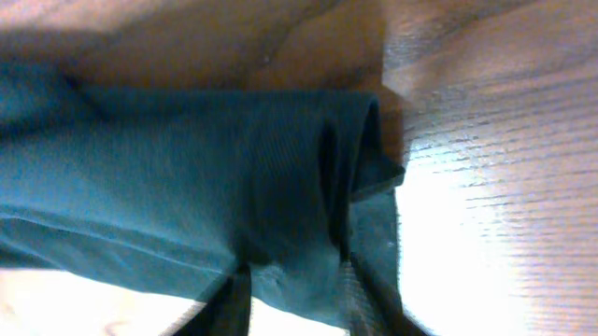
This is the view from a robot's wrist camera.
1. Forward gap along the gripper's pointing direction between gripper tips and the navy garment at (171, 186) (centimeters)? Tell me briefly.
Estimated 1.6cm.
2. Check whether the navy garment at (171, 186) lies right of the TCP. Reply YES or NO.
NO
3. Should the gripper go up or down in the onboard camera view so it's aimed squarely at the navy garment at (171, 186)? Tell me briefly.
Should be up.
